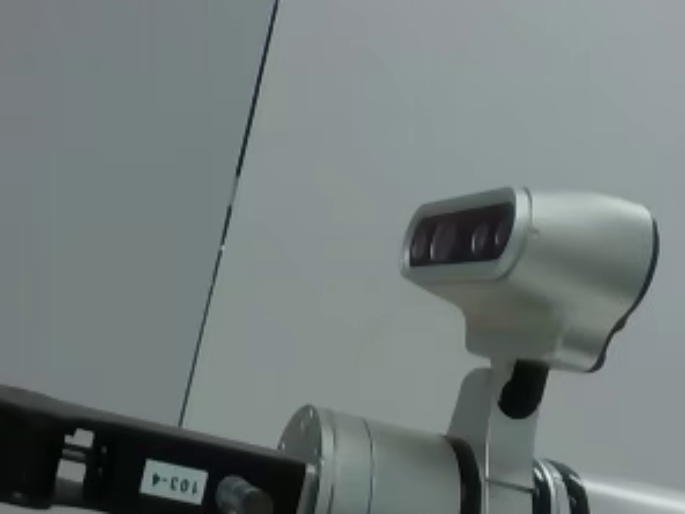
From where the picture was taken, the spot at pixel (239, 172) is about 96.0 cm away.
In camera coordinates, the spot at pixel (588, 24) has a depth of 92.4 cm.
Of the spot at pixel (403, 33) and the spot at pixel (84, 302), the shallower in depth is the spot at pixel (84, 302).
The 3D distance between the spot at pixel (239, 172) and the spot at pixel (403, 33) comes to 14.2 cm.
The distance between the lens and the spot at pixel (181, 42) is 86.4 cm.
